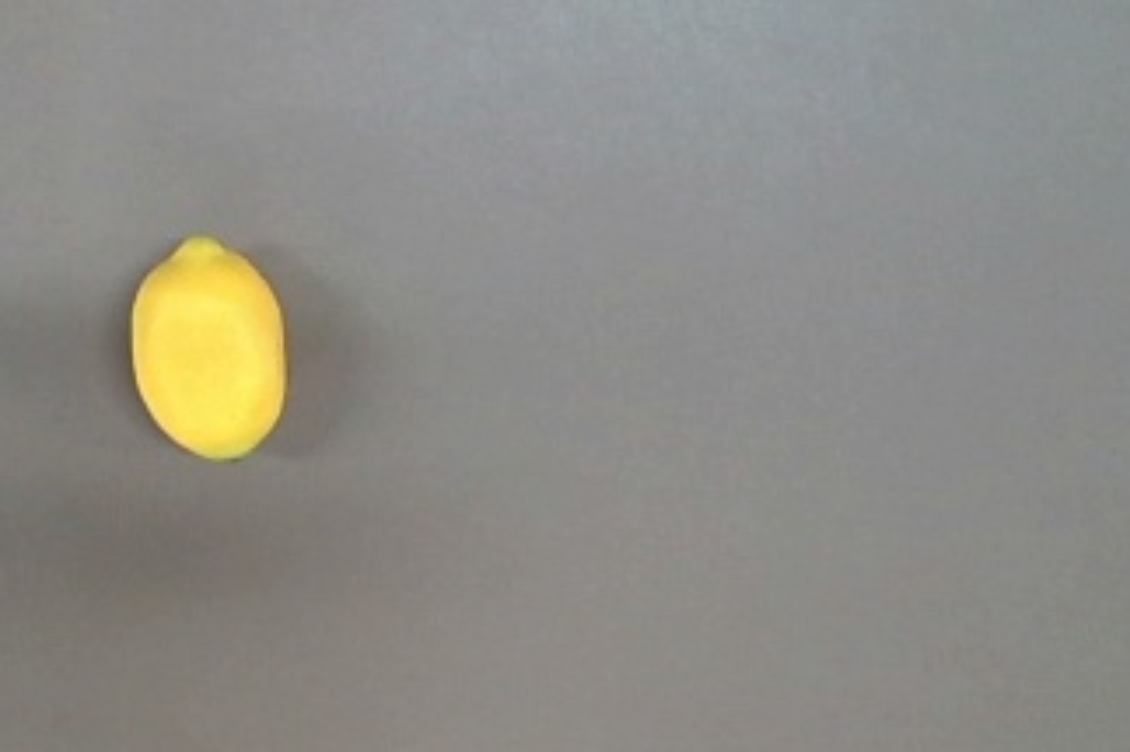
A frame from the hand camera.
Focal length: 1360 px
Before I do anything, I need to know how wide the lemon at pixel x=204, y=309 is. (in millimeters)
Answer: 60
